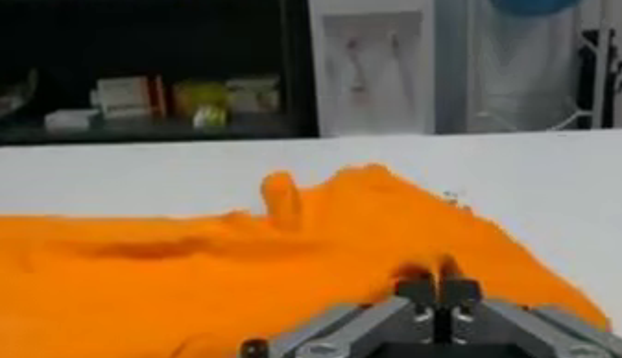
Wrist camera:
- Which is the more faraway one, the spot at pixel (349, 95) or the shirt seen at (87, 301)?
- Farther: the spot at pixel (349, 95)
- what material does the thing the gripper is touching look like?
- It looks like soft fabric.
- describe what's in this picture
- A gripper is at a crumpled orange cloth lying on a white table, with a dark shelf of small items and a white water-dispenser-like unit in the background.
- What depth would a depth sensor at the camera report for the spot at pixel (28, 35), in feet? No need to be exact.
- Around 6 feet.
- So how far away from us is the spot at pixel (111, 89) in this picture, in feet? No need to be exact.
- Maybe 6 feet.
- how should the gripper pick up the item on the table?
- Pinch a raised fold and lift gently.
